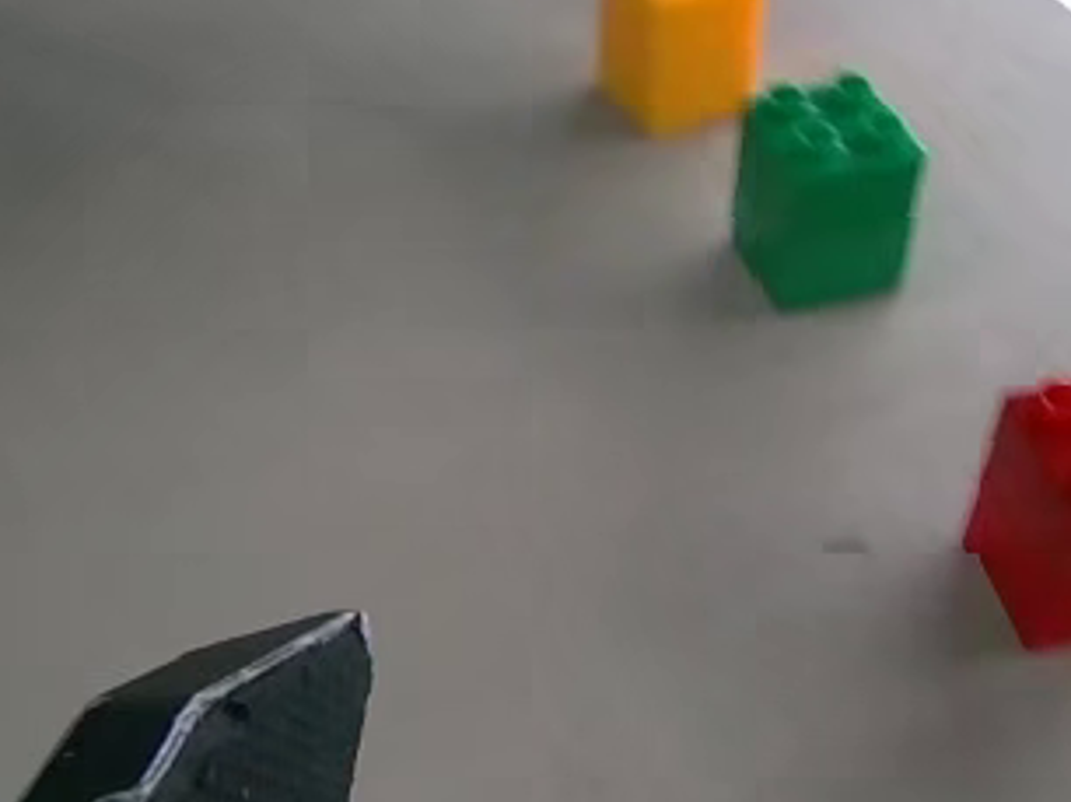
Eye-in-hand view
Q1. Do you know how wide the green cube is?
A1. approximately 3.6 cm

